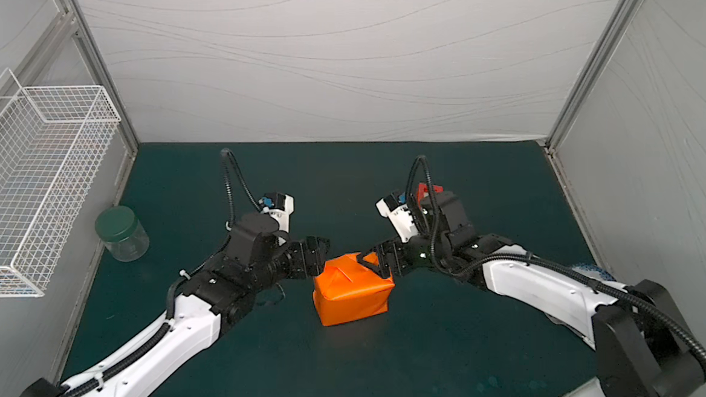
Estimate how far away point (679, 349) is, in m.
0.47
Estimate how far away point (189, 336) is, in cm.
52.6
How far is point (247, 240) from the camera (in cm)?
61.2
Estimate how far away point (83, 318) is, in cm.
92.2
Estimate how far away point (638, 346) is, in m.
0.45
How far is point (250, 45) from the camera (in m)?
1.05
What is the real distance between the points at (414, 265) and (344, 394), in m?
0.30
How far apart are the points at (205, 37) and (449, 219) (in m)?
0.70
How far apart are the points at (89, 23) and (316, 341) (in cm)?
85.8
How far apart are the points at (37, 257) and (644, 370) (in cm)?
73.3
